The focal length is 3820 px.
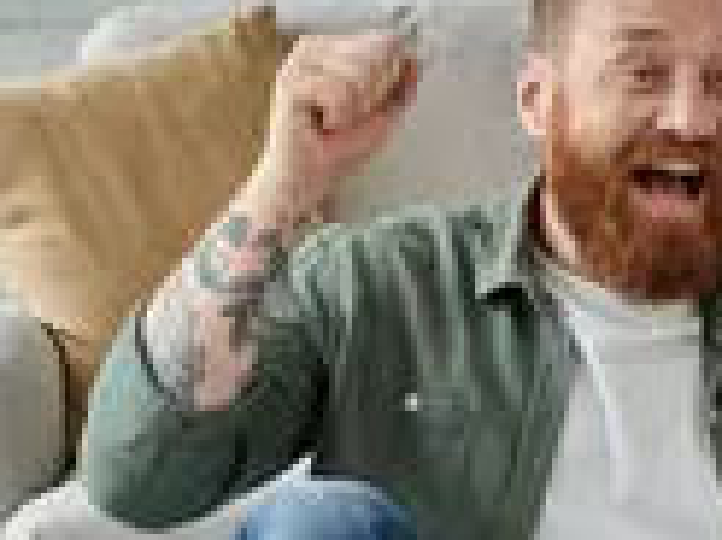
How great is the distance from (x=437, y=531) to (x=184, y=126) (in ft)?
3.47

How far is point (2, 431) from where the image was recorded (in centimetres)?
296

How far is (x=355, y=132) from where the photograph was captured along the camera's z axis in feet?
6.86

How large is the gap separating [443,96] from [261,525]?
1245 millimetres

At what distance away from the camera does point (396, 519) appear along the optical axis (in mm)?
2086

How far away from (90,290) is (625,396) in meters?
0.97

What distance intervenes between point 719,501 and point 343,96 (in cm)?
34

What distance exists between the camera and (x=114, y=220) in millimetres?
3160

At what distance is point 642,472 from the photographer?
2.22 metres

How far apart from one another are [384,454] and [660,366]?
17 cm

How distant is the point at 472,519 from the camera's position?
7.25 ft

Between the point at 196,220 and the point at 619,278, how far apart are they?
39.5 inches

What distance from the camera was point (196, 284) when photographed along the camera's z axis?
2.14 m

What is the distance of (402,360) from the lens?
227 centimetres

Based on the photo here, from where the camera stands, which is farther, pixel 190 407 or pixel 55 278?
pixel 55 278

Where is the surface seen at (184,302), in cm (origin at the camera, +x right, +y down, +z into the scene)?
(-10, 2, 215)

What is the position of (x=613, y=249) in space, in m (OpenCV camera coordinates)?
(0.15, -0.01, 2.21)

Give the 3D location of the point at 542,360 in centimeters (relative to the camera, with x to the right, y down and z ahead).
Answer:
(11, 5, 223)

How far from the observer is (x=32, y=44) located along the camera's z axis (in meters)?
4.29

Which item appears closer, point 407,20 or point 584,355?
point 584,355
